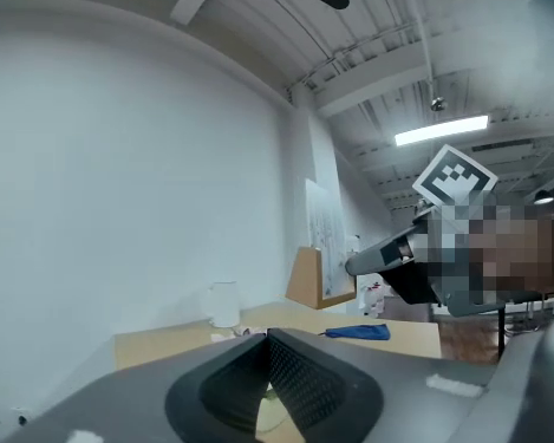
What's the range from the camera to the point at (112,333)?
Estimated at 48.2 cm.

What depth would a depth sensor at the camera report for the point at (333,157)?
Somewhere near 188.2 cm.

200 cm — is the point at (193,226) closer than that to the camera? (Y/N)
Y

What's the distance to the point at (352,154) from the camera position?
I'd say 313.4 cm.

The point at (173,174) — depth?
Depth: 83.4 cm.

Could you estimate how far the point at (208,208) is from the camera?
I'd say 96.1 cm.

